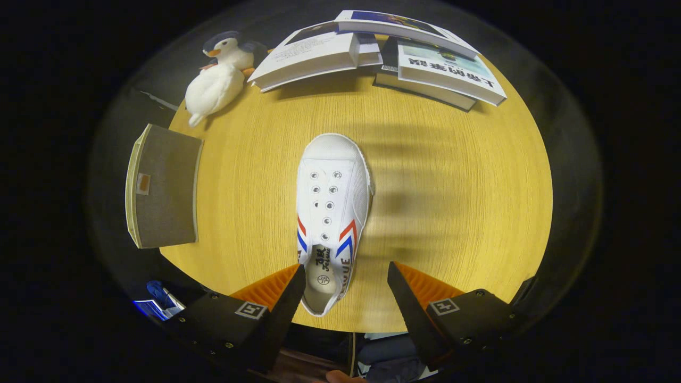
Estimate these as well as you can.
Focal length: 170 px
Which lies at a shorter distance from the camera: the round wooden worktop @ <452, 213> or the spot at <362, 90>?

the round wooden worktop @ <452, 213>

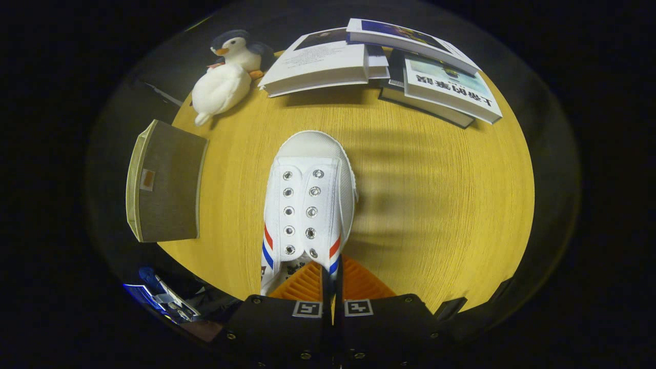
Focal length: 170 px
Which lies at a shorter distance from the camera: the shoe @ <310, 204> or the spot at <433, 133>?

the shoe @ <310, 204>

